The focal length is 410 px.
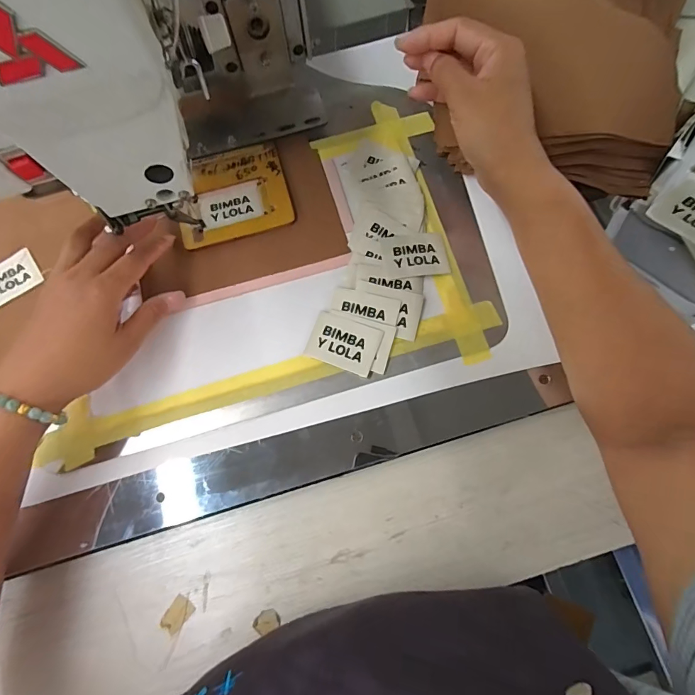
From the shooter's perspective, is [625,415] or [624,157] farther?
[624,157]

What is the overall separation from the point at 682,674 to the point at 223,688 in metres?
0.240

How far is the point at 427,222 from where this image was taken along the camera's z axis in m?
0.376

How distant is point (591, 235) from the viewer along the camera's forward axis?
0.283 metres

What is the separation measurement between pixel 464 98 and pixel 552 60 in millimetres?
126

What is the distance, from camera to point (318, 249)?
0.374m

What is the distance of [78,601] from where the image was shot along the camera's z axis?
32.1 cm

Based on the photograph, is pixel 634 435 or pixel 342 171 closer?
pixel 634 435

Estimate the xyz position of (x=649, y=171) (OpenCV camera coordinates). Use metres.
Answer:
(0.274, -0.160, 0.369)

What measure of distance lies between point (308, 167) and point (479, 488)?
0.331 meters

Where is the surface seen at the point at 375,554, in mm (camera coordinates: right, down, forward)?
(22, 162, 318)

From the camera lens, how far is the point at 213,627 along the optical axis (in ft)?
1.018

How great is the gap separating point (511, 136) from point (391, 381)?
200mm

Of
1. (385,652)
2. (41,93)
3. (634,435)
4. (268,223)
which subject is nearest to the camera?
(41,93)

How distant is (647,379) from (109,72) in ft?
1.180

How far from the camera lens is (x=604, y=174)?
367 millimetres

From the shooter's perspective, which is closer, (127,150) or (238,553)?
(127,150)

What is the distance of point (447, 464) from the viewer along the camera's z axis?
33.3 cm

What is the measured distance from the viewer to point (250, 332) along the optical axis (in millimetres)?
353

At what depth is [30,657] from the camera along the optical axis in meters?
0.312

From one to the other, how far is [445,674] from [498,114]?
345 millimetres

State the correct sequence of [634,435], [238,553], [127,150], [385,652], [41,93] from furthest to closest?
[238,553], [634,435], [127,150], [385,652], [41,93]

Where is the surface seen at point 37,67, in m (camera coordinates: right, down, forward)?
(-0.142, -0.128, 0.186)
